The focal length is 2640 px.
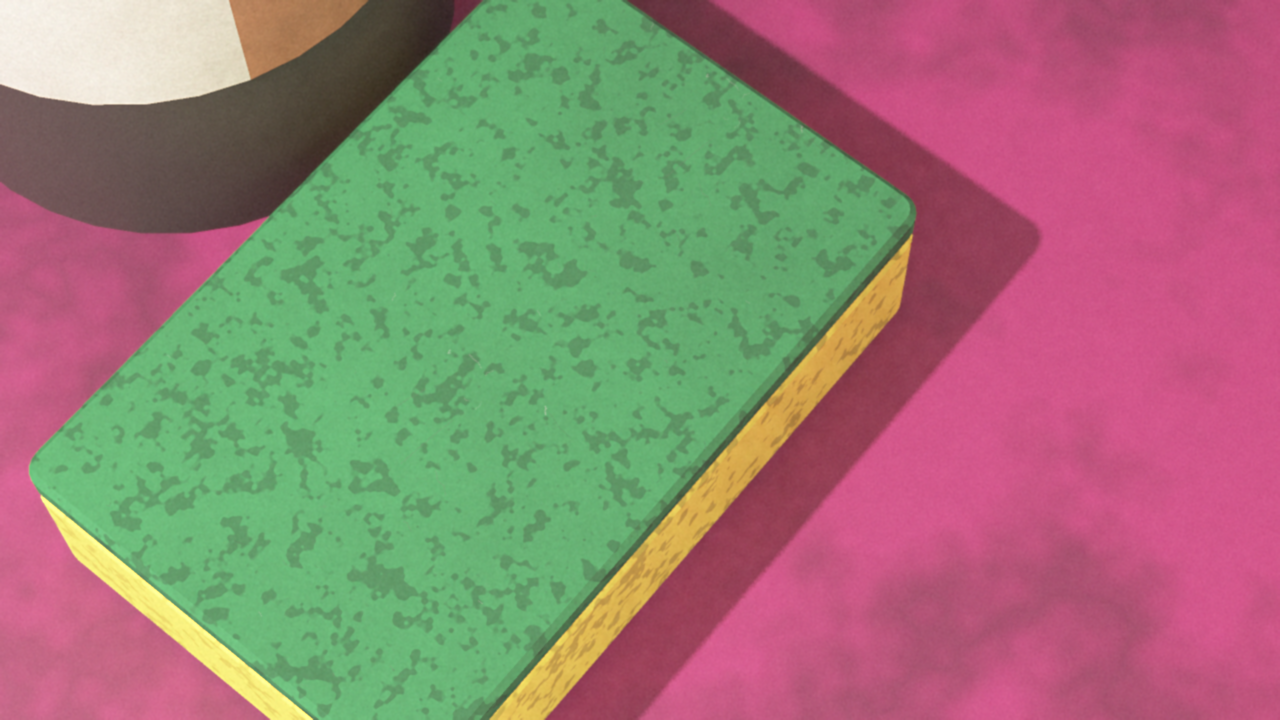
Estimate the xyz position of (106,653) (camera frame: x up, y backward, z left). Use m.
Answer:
(-0.043, -0.385, 0.078)

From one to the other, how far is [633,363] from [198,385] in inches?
2.39

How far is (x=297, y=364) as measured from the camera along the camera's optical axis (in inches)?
14.55

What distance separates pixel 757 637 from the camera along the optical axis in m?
0.385

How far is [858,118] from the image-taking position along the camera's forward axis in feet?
1.383

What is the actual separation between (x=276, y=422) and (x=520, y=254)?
0.042 m

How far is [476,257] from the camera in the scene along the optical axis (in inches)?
14.82

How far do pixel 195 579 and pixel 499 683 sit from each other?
44mm

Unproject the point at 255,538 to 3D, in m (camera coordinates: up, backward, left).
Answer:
(-0.024, -0.359, 0.052)

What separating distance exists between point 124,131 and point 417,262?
0.048 metres

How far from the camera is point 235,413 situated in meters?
0.367

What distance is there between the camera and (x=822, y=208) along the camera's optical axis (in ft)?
1.244

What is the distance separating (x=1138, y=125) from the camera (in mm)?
421

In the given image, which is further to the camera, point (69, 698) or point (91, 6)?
point (69, 698)

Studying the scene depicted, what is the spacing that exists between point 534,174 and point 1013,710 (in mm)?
104

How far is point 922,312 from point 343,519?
10.1cm

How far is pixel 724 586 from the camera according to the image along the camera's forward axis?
38.9 centimetres

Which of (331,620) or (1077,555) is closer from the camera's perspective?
(331,620)

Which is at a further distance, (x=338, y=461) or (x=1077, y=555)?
(x=1077, y=555)

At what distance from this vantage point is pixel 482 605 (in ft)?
1.163

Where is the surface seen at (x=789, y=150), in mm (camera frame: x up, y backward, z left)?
(30, -383, -22)
